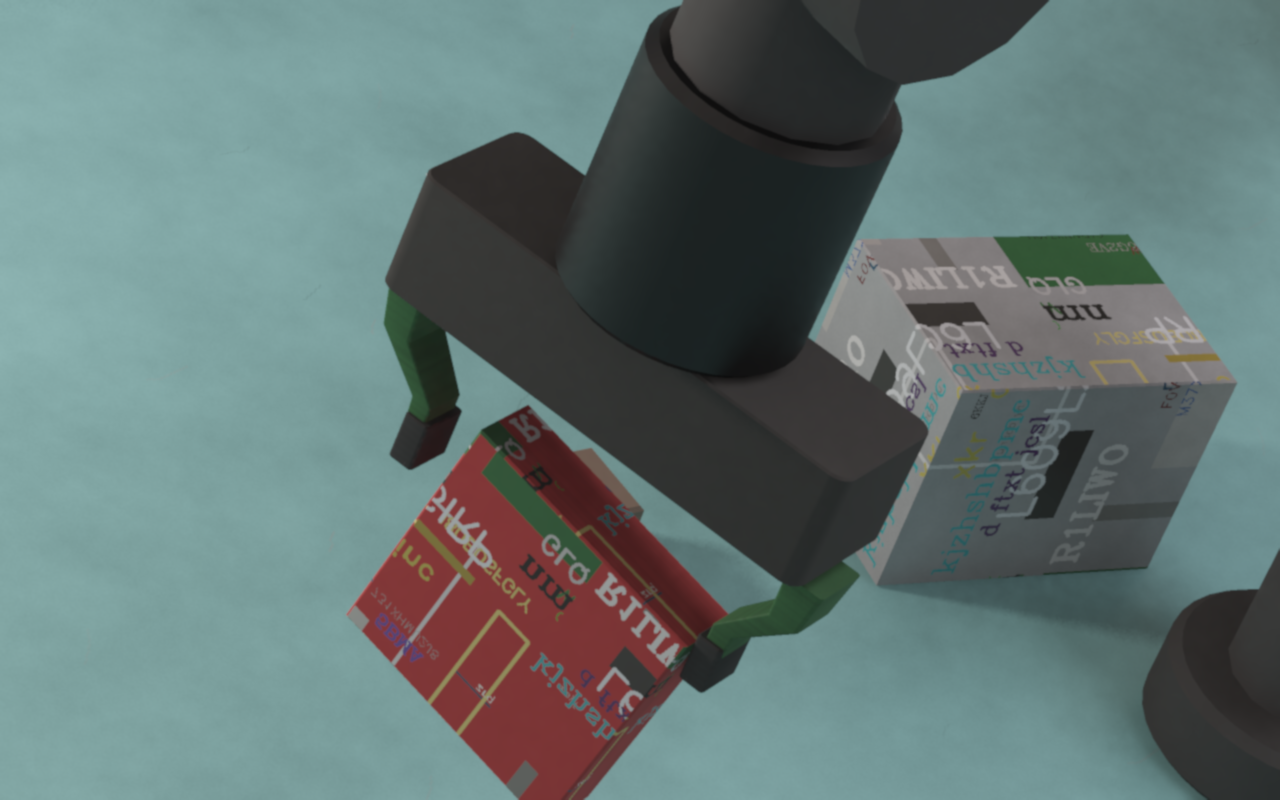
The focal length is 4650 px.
whats closer to the camera the box at (1028,400) or the spot at pixel (823,160) -> The spot at pixel (823,160)
In terms of depth, which comes first from the camera: the spot at pixel (999,155) or the spot at pixel (1162,410)? -> The spot at pixel (1162,410)
the spot at pixel (624,585) further from lens than the spot at pixel (1112,297)
Write 1 for yes and 0 for no. -> 0
